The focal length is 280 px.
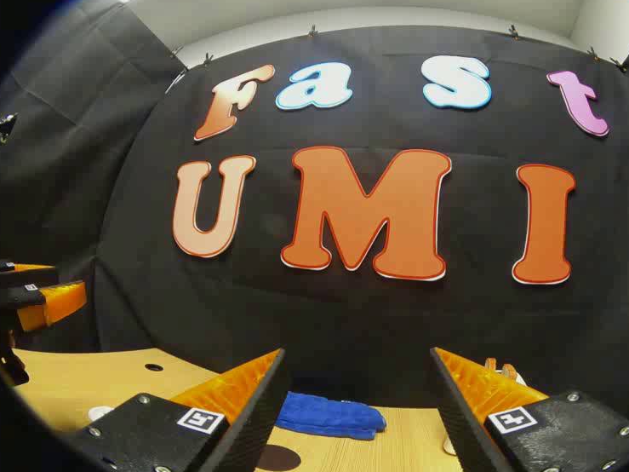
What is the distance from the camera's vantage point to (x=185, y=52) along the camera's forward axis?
129.8 centimetres

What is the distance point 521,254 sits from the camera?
1.448 ft

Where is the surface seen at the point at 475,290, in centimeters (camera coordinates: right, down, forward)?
(30.9, 12.2, 46.1)

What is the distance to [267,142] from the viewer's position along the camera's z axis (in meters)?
0.729

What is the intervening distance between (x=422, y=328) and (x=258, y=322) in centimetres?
36.4

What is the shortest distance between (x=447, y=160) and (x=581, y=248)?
0.396 metres

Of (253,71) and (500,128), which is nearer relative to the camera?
(500,128)

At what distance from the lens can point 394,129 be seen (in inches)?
24.85

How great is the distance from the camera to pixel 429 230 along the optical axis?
515 millimetres

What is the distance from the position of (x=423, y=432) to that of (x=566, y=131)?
0.955 m

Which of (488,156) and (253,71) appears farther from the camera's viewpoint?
(253,71)

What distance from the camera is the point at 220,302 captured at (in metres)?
0.631

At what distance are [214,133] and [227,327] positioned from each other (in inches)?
26.87

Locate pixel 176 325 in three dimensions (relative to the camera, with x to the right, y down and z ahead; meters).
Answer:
(-0.390, 0.272, 0.658)

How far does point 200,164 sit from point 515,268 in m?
0.888

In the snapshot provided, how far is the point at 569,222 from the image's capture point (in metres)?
0.411

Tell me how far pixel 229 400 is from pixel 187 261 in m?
0.665

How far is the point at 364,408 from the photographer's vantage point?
0.492 metres

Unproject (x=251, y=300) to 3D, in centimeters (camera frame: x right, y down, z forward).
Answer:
(-14.9, 16.7, 61.3)

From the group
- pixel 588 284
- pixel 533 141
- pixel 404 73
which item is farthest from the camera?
pixel 404 73

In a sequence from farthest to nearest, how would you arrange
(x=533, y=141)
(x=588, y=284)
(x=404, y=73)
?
(x=404, y=73), (x=533, y=141), (x=588, y=284)

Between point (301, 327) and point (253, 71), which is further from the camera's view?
point (253, 71)

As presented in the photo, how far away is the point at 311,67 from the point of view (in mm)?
864
